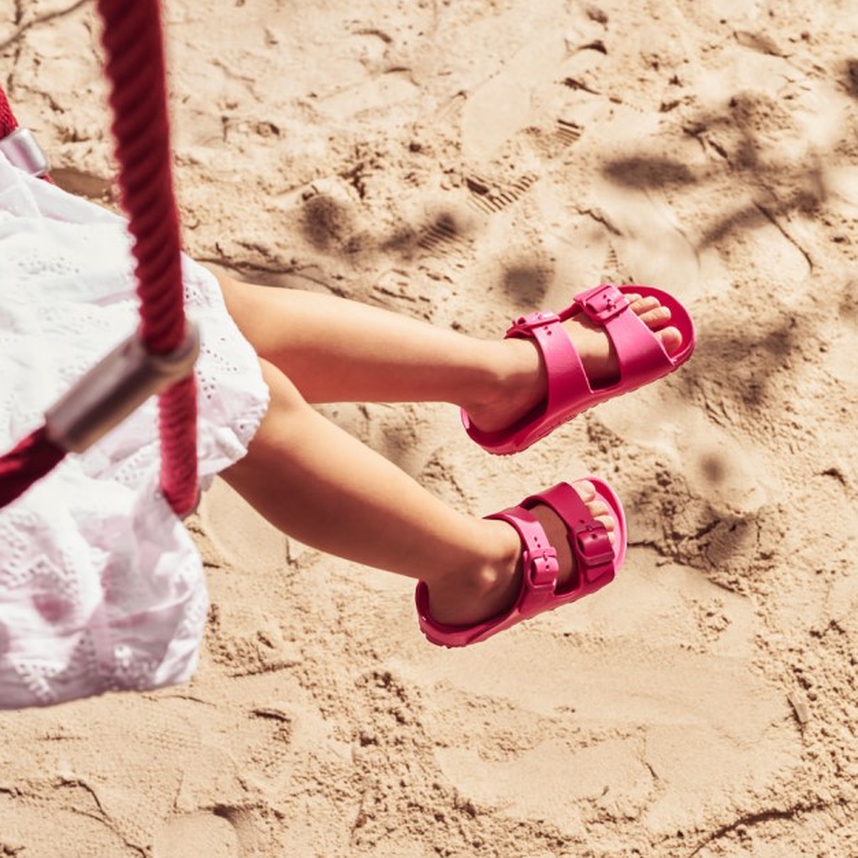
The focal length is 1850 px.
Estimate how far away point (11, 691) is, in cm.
86.1
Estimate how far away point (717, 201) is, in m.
1.40
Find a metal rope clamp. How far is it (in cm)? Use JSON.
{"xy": [118, 390], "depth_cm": 75.0}
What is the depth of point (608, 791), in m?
1.18
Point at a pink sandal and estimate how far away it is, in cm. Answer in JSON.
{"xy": [571, 371], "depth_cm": 119.3}
